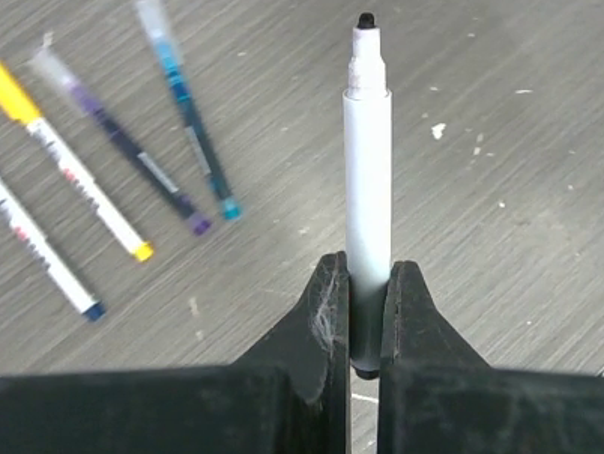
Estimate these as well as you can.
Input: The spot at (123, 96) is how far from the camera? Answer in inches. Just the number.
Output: 14.1
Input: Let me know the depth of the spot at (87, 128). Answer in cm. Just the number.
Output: 35.7
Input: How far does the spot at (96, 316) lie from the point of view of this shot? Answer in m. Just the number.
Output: 0.350
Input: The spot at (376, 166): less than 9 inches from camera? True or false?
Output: true
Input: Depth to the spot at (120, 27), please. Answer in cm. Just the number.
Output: 35.9
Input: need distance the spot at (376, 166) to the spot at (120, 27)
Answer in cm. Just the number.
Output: 29.6
